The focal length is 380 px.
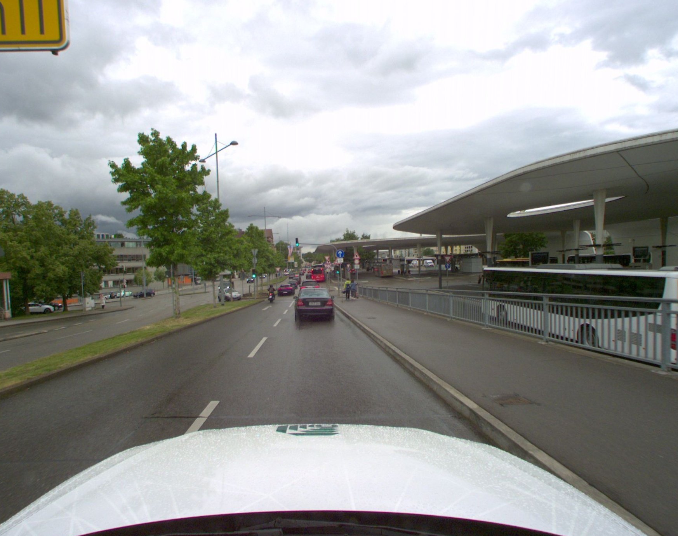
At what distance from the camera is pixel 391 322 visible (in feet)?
42.2

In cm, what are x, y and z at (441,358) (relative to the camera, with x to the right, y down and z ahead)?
(176, 158, 675)

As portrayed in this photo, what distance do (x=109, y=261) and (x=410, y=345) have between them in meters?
43.4

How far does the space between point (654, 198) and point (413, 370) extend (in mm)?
29709

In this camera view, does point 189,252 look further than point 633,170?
No

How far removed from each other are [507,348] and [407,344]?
197 centimetres

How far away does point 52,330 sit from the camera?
65.1ft

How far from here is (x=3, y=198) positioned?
30494mm

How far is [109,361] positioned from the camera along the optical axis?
7.28m

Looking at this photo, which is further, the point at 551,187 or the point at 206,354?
the point at 551,187

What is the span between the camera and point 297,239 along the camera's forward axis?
37.9m

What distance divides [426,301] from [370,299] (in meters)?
13.6

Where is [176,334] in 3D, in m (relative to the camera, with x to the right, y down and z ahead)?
(-5.14, 2.07, 11.36)

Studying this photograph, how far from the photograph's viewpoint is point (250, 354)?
806 cm

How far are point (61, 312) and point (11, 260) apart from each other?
692 cm

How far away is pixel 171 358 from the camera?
304 inches

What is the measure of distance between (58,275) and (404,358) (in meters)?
34.4

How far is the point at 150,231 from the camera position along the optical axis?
48.0 feet

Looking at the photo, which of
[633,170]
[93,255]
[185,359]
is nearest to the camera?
[185,359]

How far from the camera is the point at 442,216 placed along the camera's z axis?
32.5 meters

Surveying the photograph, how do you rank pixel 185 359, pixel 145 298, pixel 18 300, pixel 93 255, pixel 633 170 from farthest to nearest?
pixel 145 298
pixel 93 255
pixel 18 300
pixel 633 170
pixel 185 359

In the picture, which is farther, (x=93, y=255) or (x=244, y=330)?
(x=93, y=255)

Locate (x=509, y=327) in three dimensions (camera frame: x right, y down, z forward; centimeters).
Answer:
(400, 141, 938)
